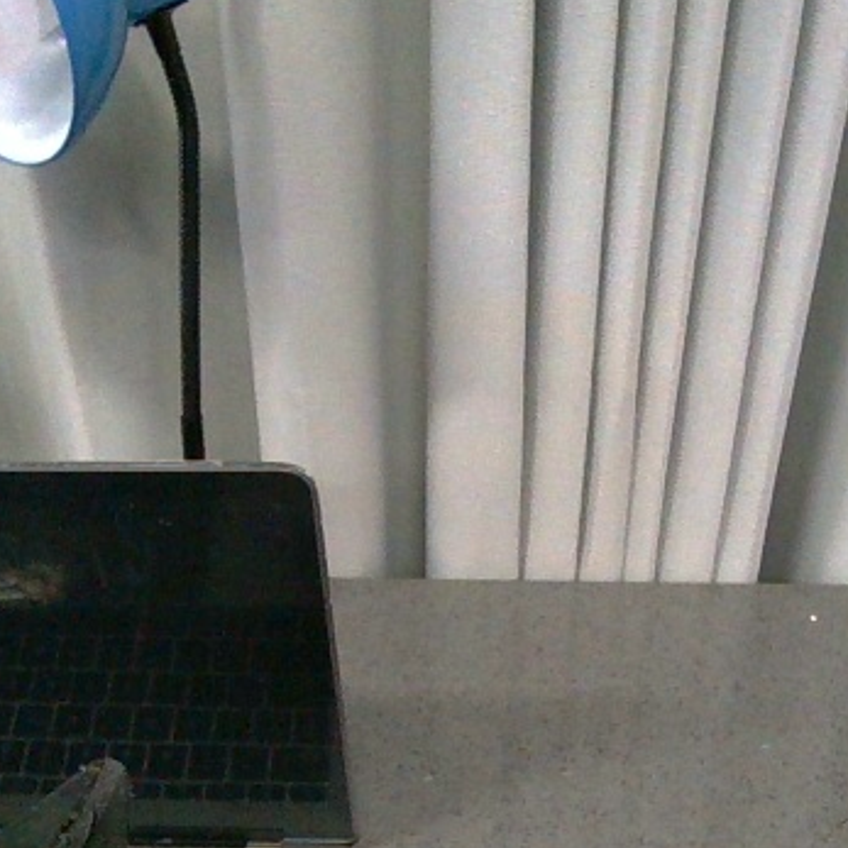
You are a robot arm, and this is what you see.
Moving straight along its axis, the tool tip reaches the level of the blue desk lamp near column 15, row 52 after 33.2 cm.
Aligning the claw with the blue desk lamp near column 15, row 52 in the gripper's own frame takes 16.4 cm to the left and 5.7 cm up.
